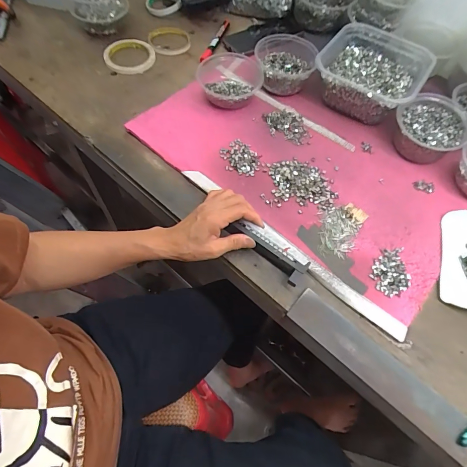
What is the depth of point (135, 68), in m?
0.644
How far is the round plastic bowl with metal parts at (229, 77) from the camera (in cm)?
60.1
